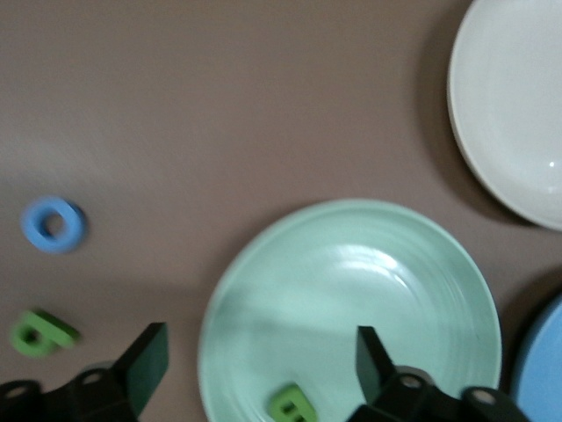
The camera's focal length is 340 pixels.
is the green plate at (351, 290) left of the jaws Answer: no
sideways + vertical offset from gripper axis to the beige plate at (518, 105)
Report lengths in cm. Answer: right by 18.3 cm, up by 13.5 cm
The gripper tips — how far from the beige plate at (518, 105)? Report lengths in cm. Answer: ~24.7 cm
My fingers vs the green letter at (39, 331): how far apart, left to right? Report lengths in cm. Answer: left by 13.8 cm
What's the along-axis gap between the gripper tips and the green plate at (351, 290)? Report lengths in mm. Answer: ~67 mm
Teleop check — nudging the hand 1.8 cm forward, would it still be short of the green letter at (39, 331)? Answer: yes
